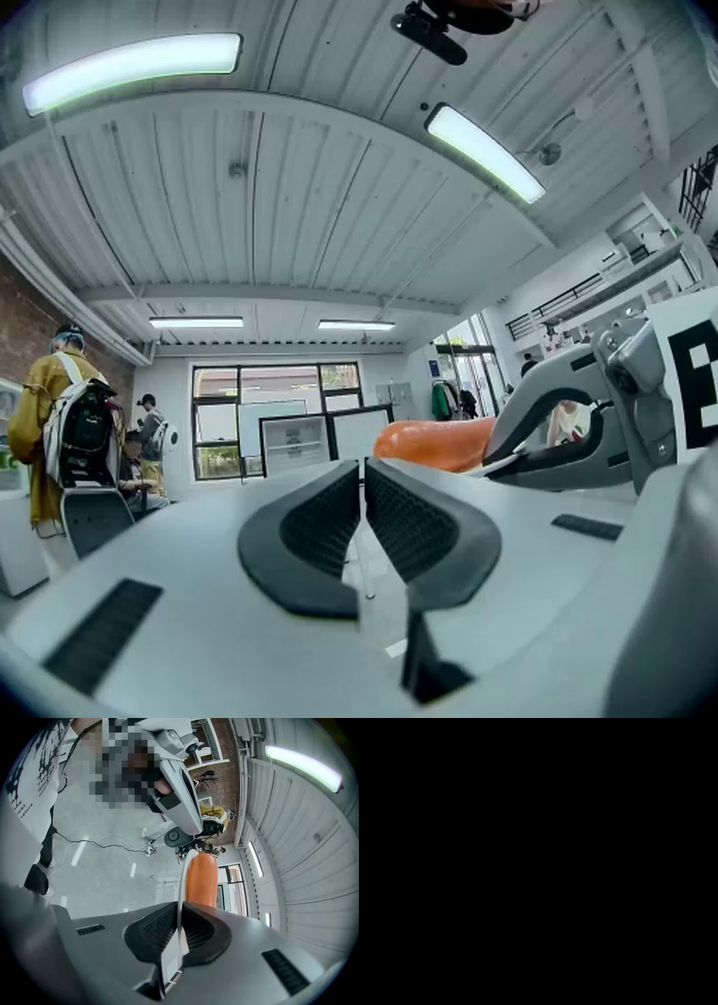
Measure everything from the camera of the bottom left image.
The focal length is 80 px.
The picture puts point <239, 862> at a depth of 3.7 meters.
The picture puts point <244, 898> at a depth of 3.1 meters.
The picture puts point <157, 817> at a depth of 2.1 meters.
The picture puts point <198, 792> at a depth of 2.1 meters.
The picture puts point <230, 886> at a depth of 3.6 meters.
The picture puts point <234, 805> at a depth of 2.3 meters.
